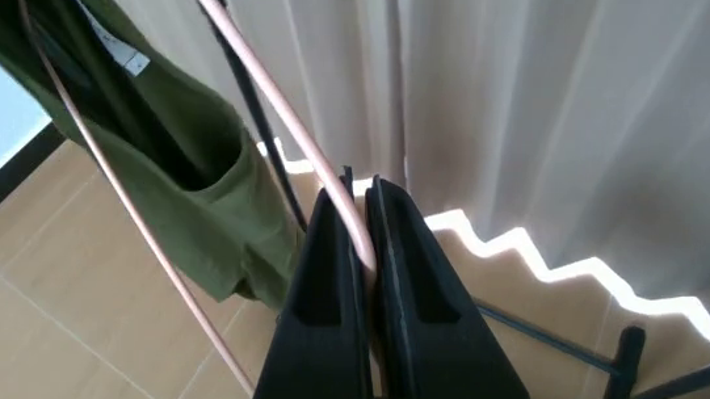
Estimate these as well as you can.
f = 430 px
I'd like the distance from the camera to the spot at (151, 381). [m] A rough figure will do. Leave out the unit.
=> 1.06
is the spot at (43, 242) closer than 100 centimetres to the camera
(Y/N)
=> N
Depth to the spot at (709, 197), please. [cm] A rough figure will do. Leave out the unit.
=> 73
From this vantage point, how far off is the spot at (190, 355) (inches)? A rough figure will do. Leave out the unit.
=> 43
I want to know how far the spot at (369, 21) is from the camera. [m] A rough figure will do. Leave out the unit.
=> 0.69
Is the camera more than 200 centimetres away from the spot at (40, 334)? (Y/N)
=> N
